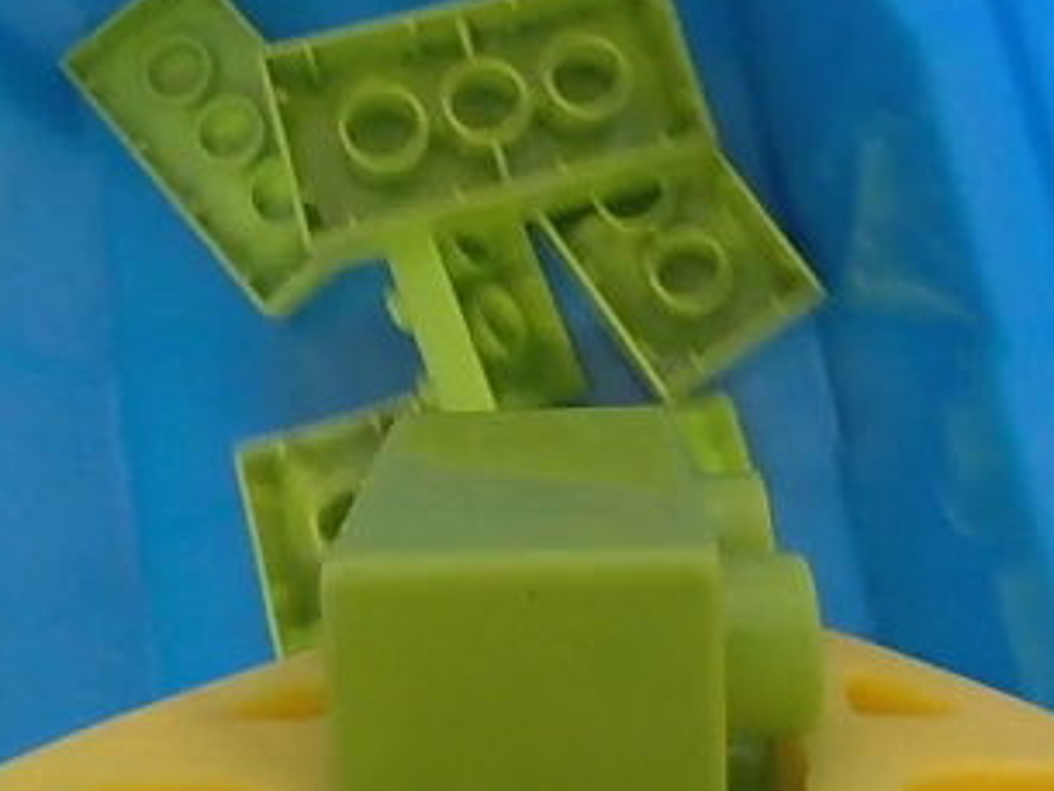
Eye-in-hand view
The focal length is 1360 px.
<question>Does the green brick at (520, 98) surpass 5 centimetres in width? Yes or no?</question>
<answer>No</answer>
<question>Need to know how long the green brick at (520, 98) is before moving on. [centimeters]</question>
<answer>6 centimetres</answer>
